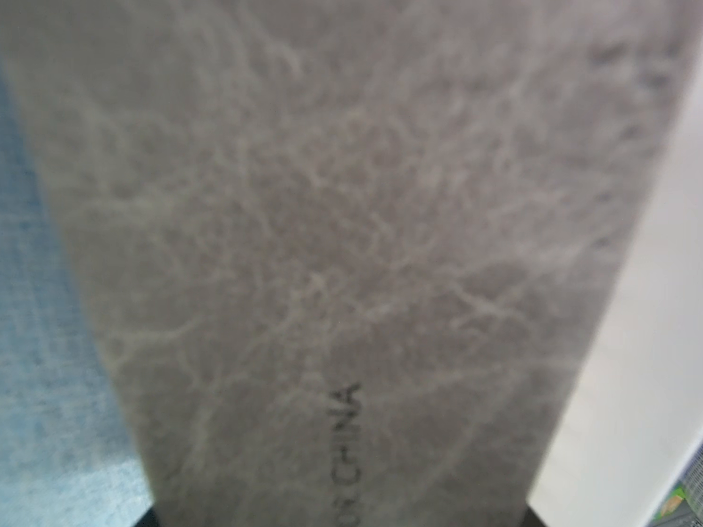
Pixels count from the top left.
Depth of the surface at (42, 386) from the viewer (cm)?
6.5cm
Which one is more in the foreground, the surface at (643, 447) or the surface at (41, 391)?
the surface at (41, 391)
Estimate the camera's range to the surface at (63, 518). Use cm.
8.1cm
depth of the surface at (696, 408)
Use cm.
10.5cm
